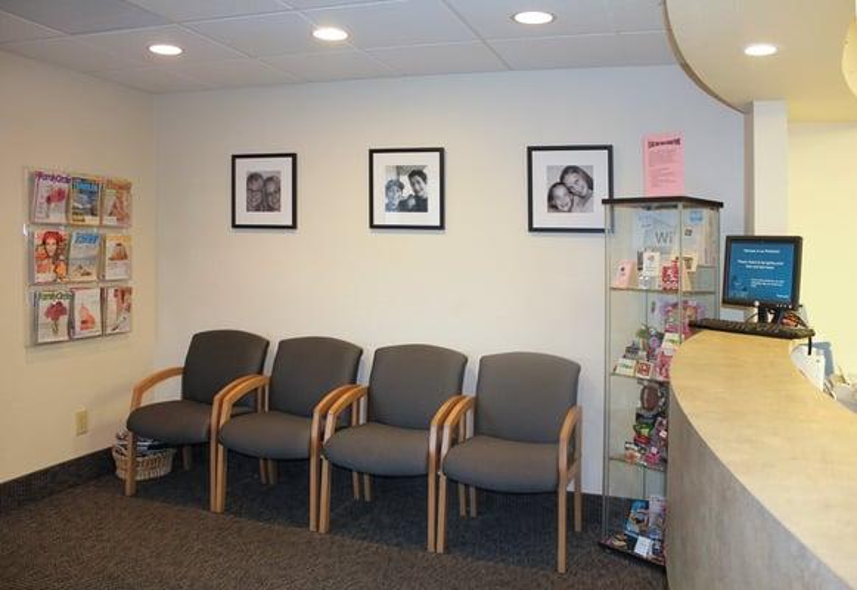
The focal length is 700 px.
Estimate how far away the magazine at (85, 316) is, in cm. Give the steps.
Opposite edges: (87, 287), (87, 338)
Actual size ≈ 29.8 cm
Size in the image = 338 - 287 = 51 px
Distance = focal length · actual size / size in the image = 700 · 29.8 / 51 = 409.0 cm
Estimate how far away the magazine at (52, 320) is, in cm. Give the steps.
Opposite edges: (53, 289), (51, 343)
Actual size ≈ 30.1 cm
Size in the image = √((53 - 51)² + (343 - 289)²) = 54 px
Distance = focal length · actual size / size in the image = 700 · 30.1 / 54 = 390.2 cm
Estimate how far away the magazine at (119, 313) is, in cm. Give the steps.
Opposite edges: (118, 286), (118, 334)
Actual size ≈ 29.9 cm
Size in the image = 334 - 286 = 48 px
Distance = focal length · actual size / size in the image = 700 · 29.9 / 48 = 436.0 cm
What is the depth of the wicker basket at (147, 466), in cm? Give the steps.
Opposite edges: (114, 463), (173, 466)
Actual size ≈ 35.4 cm
Size in the image = √((173 - 114)² + (466 - 463)²) = 59 px
Distance = focal length · actual size / size in the image = 700 · 35.4 / 59 = 420.0 cm
